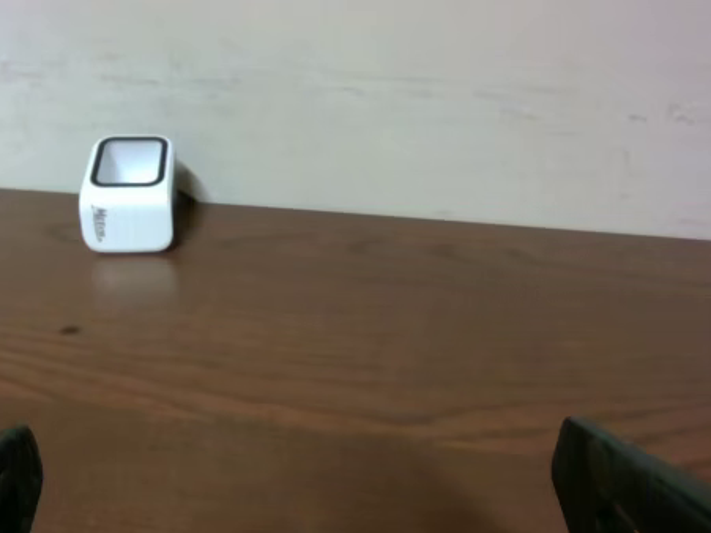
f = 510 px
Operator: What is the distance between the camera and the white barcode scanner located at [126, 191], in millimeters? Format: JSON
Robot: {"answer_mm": 480}
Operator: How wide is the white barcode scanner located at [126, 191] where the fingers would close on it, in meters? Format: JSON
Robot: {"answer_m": 0.087}
